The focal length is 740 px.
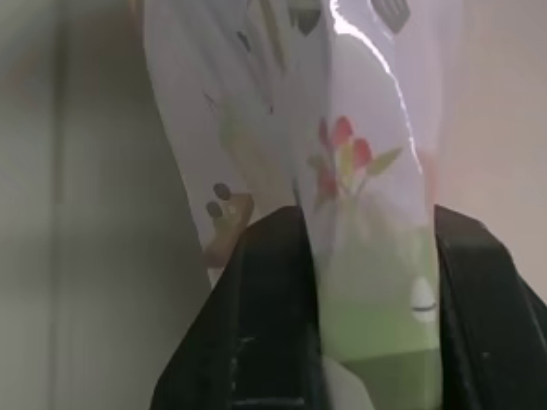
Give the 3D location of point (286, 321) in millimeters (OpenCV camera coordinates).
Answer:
(1, 10, 65)

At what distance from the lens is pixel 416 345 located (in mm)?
64

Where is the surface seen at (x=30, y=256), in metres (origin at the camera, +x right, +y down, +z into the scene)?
(-0.048, 0.010, 0.145)

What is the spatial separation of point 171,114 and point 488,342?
0.068 meters

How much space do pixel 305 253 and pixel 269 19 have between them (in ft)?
0.086

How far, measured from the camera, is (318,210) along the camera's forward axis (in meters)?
0.067

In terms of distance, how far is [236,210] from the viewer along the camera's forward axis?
11.0 cm

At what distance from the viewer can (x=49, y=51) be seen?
147mm

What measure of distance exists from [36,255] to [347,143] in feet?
0.318

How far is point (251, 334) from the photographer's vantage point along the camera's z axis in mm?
64

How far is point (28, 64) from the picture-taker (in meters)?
0.148

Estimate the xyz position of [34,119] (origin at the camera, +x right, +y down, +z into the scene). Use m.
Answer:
(-0.048, -0.017, 0.147)

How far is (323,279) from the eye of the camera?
0.066 meters

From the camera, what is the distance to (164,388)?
0.062 m

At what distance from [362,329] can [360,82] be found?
0.87 inches

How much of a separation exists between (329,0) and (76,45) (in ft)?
0.292

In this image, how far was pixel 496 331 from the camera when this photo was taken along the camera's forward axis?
64 millimetres
